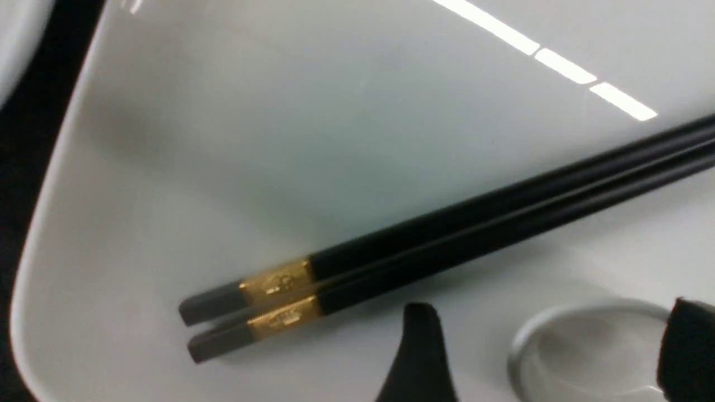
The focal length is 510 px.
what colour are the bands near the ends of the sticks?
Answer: The bands are gold.
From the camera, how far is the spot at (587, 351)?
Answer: Depth: 148 millimeters.
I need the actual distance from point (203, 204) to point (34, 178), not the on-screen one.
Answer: ~47 millimeters
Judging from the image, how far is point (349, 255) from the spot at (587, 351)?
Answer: About 75 millimeters, straight-line.
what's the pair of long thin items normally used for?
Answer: Picking up food to eat.
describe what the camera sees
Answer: A pair of dark chopsticks lies in a glossy white tray next to a round whitish item, with dark gripper fingers at the bottom and right edges.
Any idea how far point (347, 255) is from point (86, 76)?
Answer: Close to 84 millimeters.
